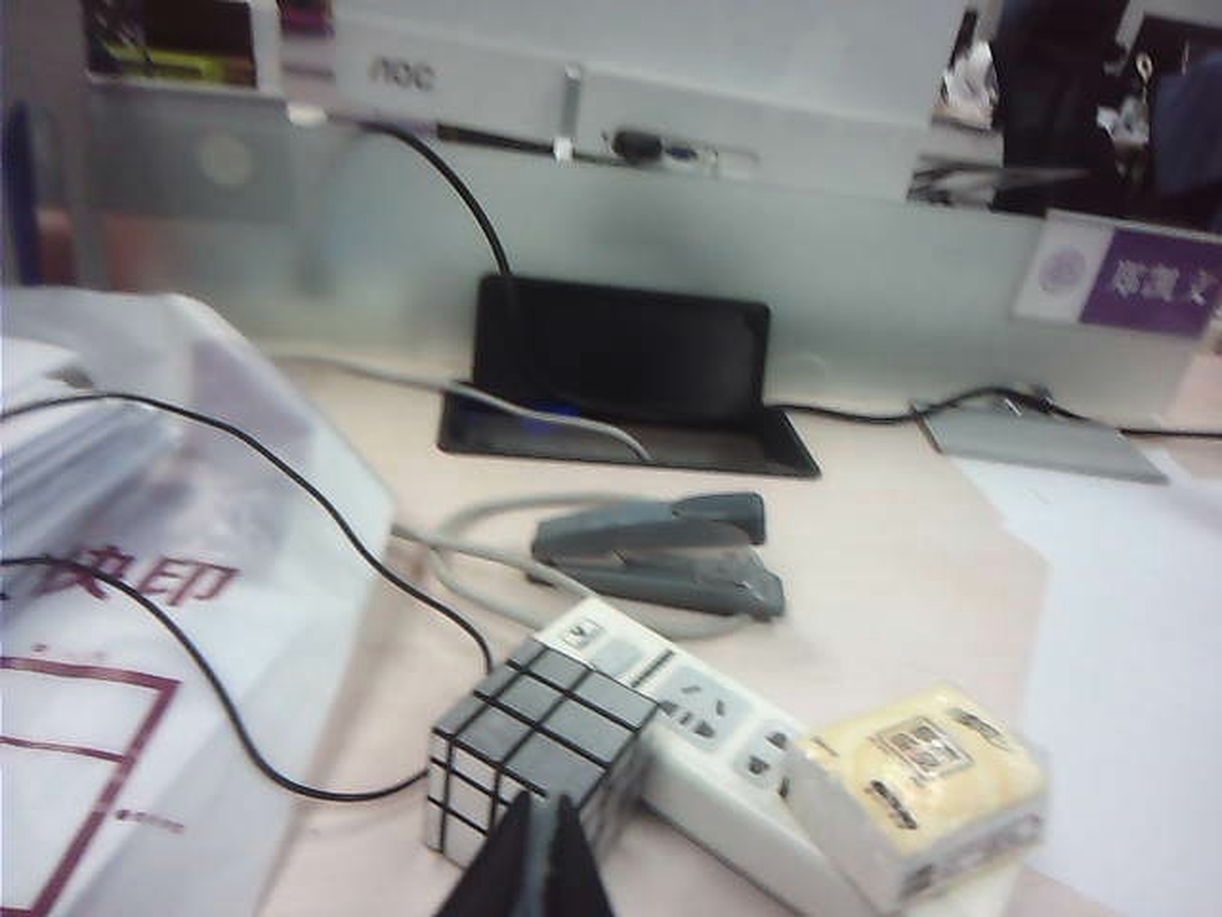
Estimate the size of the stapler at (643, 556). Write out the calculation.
Actual span: about 12.2 cm
Endpoints: (535, 556), (757, 556)
Span in pixels = 757 - 535 = 222 px
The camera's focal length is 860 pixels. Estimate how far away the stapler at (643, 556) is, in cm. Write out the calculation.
Distance from the camera = focal length * actual span / span in pixels = 860 * 12.2 / 222 = 47.3 cm
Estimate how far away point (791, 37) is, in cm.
73.1
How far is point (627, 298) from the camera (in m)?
0.647
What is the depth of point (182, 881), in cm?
27.0
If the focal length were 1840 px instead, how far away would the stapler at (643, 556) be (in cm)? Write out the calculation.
Distance from the camera = focal length * actual span / span in pixels = 1840 * 12.2 / 222 = 101.1 cm
